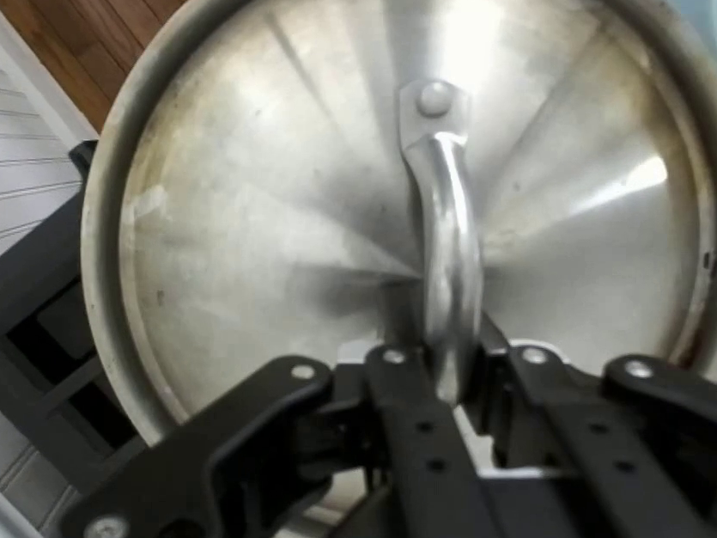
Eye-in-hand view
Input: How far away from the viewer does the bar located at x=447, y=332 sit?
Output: Maybe 0.142 meters.
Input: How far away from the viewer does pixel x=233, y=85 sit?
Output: Maybe 0.178 meters.
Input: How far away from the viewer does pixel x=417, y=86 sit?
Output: Maybe 0.167 meters.
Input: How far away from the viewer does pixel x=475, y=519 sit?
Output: Maybe 0.077 meters.
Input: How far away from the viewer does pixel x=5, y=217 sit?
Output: Maybe 0.690 meters.
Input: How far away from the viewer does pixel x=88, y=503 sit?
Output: Maybe 0.086 meters.
